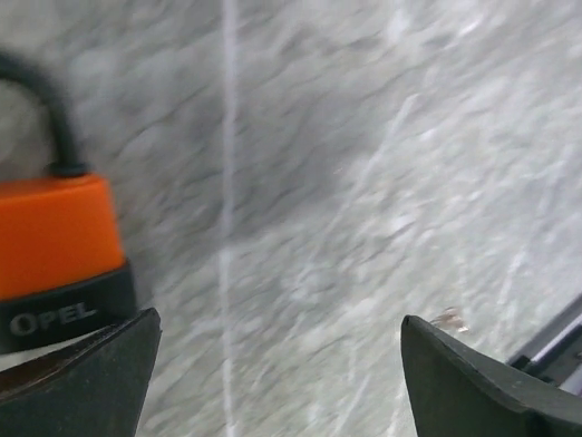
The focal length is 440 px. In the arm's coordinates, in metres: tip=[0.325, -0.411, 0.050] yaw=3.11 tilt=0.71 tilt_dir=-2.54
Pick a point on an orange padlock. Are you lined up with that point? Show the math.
Orange padlock: at (36, 270)
Where the gripper would land if lowered straight down: (232, 280)
Error right in the picture: about -0.065 m
Error up in the picture: about 0.034 m
Picture right, in the arm's axes = (cos(yaw), sin(yaw)) = (cos(3.11), sin(3.11)) = (-1.000, 0.032)
Picture up, in the arm's axes = (-sin(yaw), cos(yaw)) = (-0.032, -1.000)
Move = error right * picture right + error up * picture up = -0.065 * (-1.000, 0.032) + 0.034 * (-0.032, -1.000) = (0.064, -0.036) m
Goal = tip + move = (0.325, -0.411) + (0.064, -0.036) = (0.389, -0.447) m
Length of the move = sqrt(0.064^2 + (-0.036)^2) = 0.073 m
Lined up (within 0.02 m)? 0.073 >= 0.02, so no
